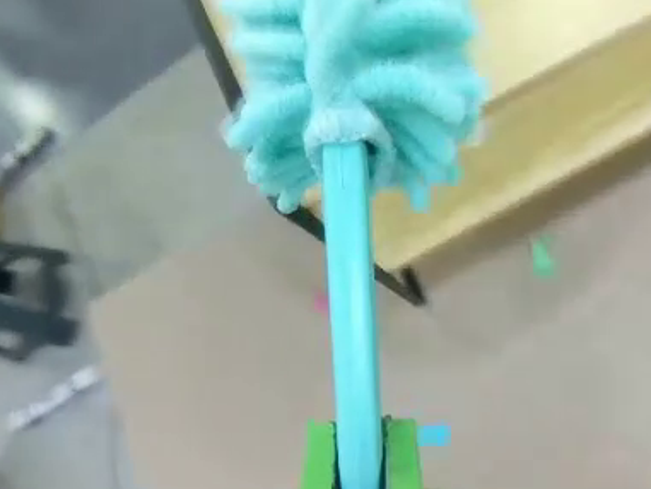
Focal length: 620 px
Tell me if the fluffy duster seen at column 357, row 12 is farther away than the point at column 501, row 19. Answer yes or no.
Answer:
no
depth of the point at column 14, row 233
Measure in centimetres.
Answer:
It's 215.9 centimetres away.
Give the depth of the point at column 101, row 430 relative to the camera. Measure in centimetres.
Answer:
179.2 centimetres, roughly.
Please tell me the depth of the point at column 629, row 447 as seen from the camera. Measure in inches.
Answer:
About 20.9 inches.
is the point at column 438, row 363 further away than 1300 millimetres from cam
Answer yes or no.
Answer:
no
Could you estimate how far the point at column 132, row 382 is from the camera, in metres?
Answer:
The camera is 0.742 metres from the point at column 132, row 382.
